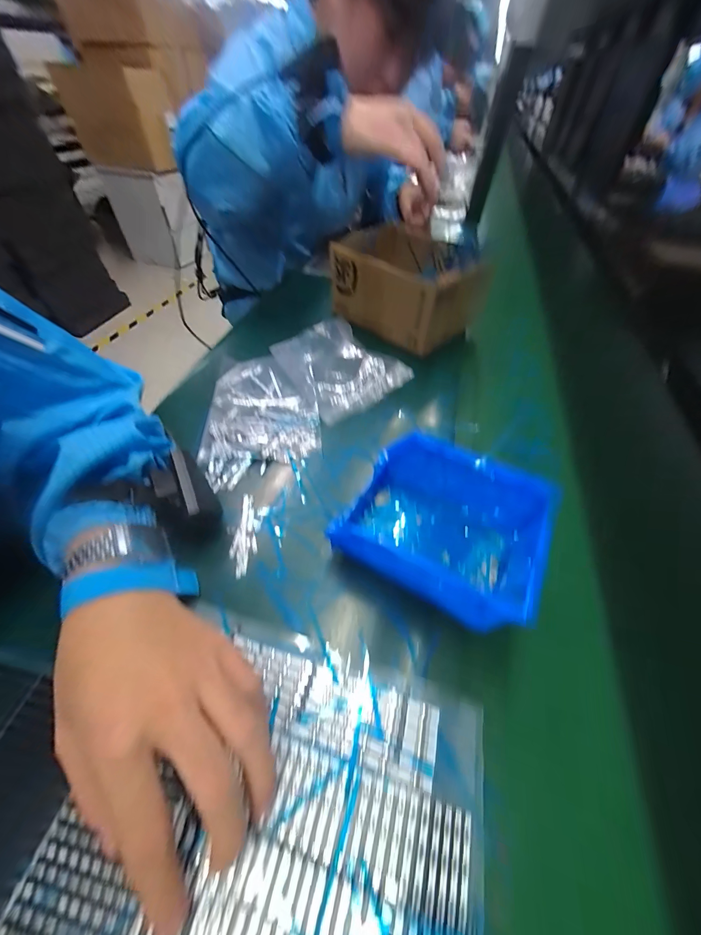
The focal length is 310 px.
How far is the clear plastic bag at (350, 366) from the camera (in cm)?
42.9
